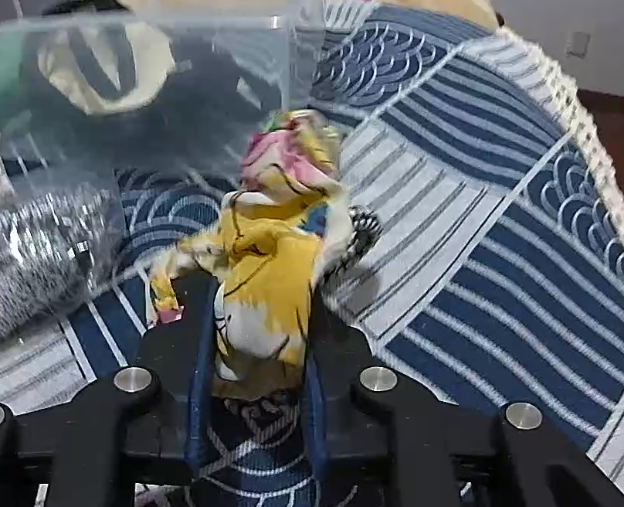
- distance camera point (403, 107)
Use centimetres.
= 21
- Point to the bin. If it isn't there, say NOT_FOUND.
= (106, 63)
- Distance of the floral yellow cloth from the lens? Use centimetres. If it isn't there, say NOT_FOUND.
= 10
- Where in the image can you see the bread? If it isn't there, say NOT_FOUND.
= NOT_FOUND
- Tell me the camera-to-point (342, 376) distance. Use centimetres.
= 9
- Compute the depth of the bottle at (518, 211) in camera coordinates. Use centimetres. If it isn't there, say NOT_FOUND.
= NOT_FOUND
